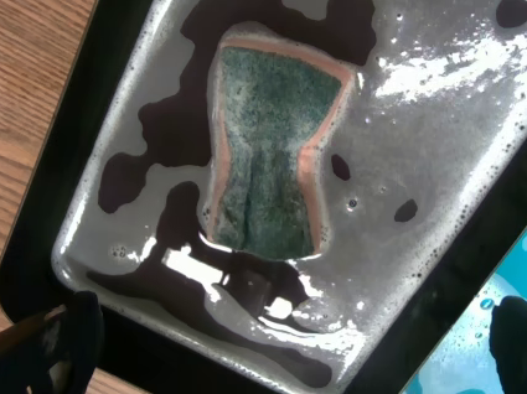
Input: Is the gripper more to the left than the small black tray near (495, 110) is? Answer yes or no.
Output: Yes.
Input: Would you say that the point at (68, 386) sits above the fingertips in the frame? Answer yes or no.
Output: No.
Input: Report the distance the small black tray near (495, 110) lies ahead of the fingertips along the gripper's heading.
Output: The small black tray near (495, 110) is 104mm ahead.
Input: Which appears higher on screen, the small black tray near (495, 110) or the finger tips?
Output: In the image, the small black tray near (495, 110) appears higher than the finger tips.
